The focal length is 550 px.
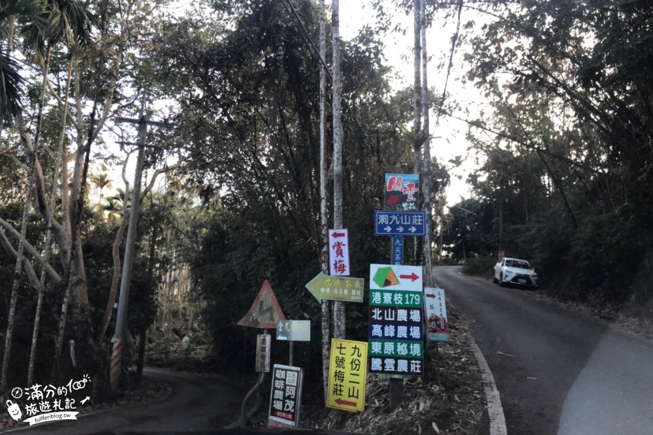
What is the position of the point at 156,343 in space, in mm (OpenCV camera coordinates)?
(-11742, 8699, 37656)

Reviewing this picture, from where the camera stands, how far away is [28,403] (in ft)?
45.8

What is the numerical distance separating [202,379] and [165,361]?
7.97m

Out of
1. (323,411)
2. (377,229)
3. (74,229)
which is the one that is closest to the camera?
(377,229)

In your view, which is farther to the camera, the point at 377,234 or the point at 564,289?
the point at 564,289

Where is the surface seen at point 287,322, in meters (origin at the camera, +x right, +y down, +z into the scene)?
(-0.65, 1.76, 9.14)

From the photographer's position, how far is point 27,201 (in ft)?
43.5

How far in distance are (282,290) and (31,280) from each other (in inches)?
299

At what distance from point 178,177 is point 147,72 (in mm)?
3212

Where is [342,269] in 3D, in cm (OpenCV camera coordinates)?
(27, 88, 920)

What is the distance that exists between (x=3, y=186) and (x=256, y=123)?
30.2 feet

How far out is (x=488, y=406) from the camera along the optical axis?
8297mm

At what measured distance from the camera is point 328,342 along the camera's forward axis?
10.1 metres

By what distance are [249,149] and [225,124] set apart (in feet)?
3.46

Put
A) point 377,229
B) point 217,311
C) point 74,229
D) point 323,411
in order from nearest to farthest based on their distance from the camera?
point 377,229, point 323,411, point 74,229, point 217,311

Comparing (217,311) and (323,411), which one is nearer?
(323,411)

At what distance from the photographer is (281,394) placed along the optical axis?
8891mm

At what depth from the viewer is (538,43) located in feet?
47.9

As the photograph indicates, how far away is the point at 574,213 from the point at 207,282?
15.3 metres

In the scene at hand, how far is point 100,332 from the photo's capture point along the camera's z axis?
59.2 feet

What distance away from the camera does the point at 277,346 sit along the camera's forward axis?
16.3 meters

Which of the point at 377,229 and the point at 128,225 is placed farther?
the point at 128,225

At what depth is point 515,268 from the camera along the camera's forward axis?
25.5 metres
